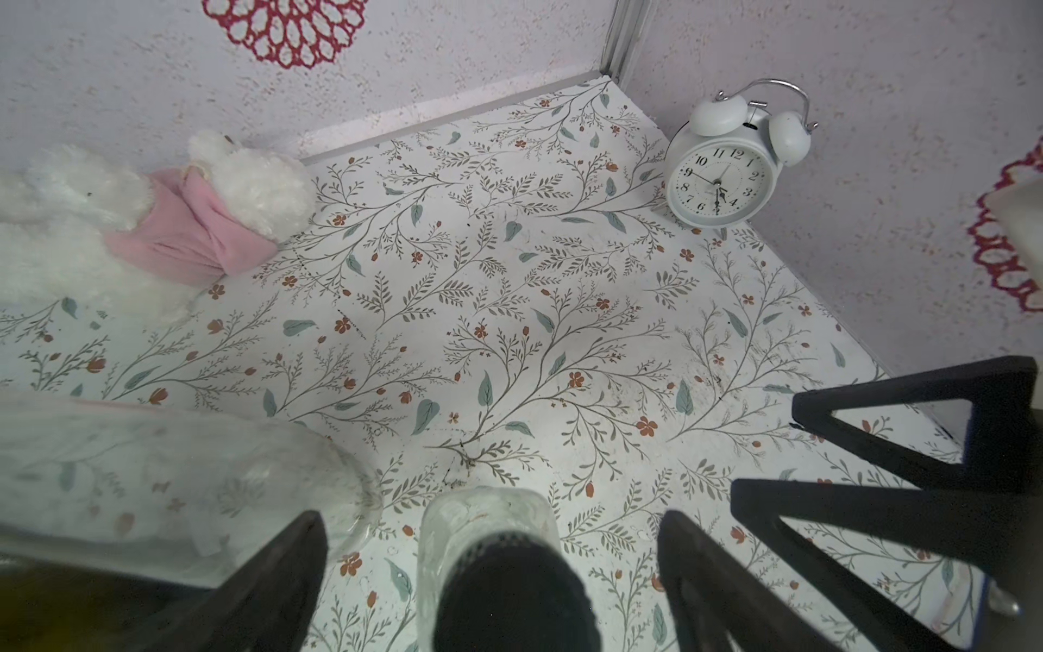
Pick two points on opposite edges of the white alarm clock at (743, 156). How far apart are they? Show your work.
Physical span ≈ 10.5 cm
Opposite edges: (692, 113), (775, 183)
Span in pixels = sqrt((775 - 692)^2 + (183 - 113)^2) = 109 px
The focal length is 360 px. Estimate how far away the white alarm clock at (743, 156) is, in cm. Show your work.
Distance from the camera = focal length * physical span / span in pixels = 360 * 10.5 / 109 = 34.7 cm
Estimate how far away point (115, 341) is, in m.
0.352
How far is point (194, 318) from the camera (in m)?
0.366
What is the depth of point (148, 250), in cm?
28.8
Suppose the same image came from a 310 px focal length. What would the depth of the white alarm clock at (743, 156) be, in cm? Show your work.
Distance from the camera = focal length * physical span / span in pixels = 310 * 10.5 / 109 = 29.9 cm
